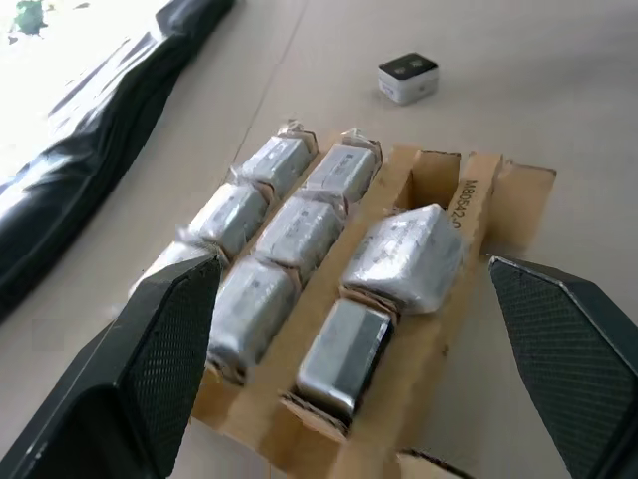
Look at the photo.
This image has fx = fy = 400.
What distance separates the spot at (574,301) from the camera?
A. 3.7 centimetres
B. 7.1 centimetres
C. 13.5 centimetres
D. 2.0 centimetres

B. 7.1 centimetres

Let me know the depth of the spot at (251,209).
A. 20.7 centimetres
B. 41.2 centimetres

A. 20.7 centimetres

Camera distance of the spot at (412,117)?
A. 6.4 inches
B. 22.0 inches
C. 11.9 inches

C. 11.9 inches

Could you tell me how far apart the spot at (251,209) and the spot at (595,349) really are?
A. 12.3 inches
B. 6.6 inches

B. 6.6 inches

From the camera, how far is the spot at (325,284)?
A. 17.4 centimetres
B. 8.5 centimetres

A. 17.4 centimetres

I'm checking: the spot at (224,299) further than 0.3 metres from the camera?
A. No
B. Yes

A. No

